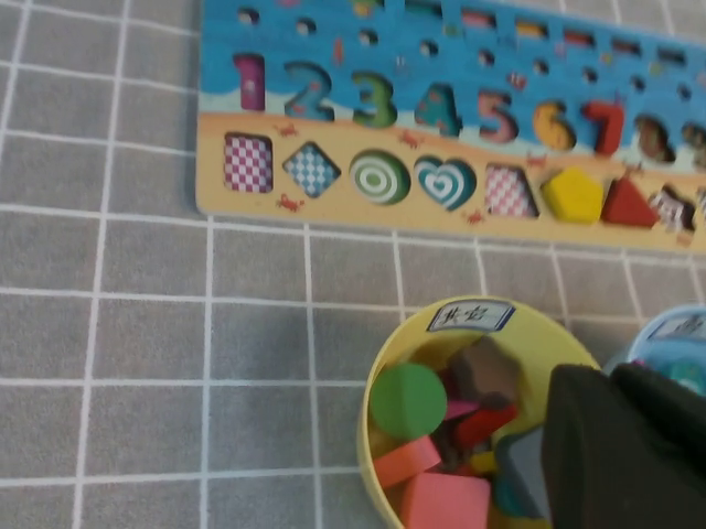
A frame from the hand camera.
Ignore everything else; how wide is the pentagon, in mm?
35 millimetres
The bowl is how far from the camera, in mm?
263 millimetres
